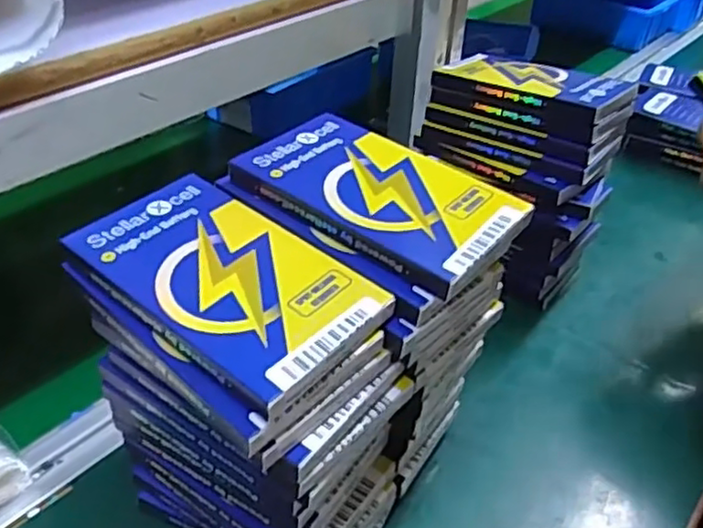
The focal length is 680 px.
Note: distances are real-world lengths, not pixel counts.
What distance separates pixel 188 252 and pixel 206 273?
1.7cm

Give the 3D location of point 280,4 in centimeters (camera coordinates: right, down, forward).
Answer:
(-4.6, -16.9, 44.5)

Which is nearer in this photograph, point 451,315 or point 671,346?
point 451,315

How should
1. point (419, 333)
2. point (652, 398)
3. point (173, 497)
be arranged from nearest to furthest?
point (419, 333)
point (173, 497)
point (652, 398)

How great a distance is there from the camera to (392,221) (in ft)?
1.046

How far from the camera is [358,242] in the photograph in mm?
314

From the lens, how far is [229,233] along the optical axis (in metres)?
0.319

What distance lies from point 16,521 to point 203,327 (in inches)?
8.63

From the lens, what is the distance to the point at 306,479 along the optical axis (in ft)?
0.934

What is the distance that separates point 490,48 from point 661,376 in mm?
568

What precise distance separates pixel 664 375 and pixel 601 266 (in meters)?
0.151

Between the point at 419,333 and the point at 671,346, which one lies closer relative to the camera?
the point at 419,333

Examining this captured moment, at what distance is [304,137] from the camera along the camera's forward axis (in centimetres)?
36.8

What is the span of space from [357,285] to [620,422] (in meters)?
0.261

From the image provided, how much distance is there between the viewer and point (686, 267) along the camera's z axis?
0.598 metres

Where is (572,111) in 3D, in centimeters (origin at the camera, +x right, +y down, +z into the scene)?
(15.4, -10.6, 47.7)

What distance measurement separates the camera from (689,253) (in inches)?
24.34

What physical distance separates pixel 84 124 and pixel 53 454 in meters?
0.211

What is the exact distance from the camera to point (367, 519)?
366 millimetres

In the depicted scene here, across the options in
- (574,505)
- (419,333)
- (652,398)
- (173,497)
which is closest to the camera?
(419,333)

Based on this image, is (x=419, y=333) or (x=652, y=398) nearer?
(x=419, y=333)

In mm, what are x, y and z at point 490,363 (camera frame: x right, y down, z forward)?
(102, 73, 505)

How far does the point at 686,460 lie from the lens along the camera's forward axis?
0.448 metres
